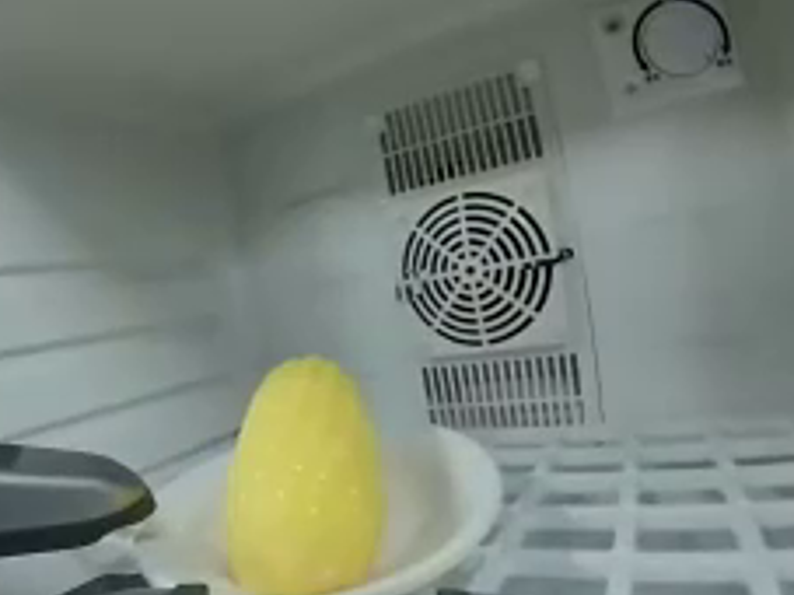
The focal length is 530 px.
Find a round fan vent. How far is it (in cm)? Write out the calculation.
Position in the image: (484, 260)
Edges: (423, 322), (529, 215)
Apparent size = √((529 − 423)² + (322 − 215)²) = 151 px
True size ≈ 8.1 cm
Depth = focal length × true size ÷ apparent size = 530 × 8.1 ÷ 151 = 28.4 cm
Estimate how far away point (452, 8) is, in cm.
24.5
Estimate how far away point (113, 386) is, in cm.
28.2
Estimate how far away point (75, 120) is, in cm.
27.2
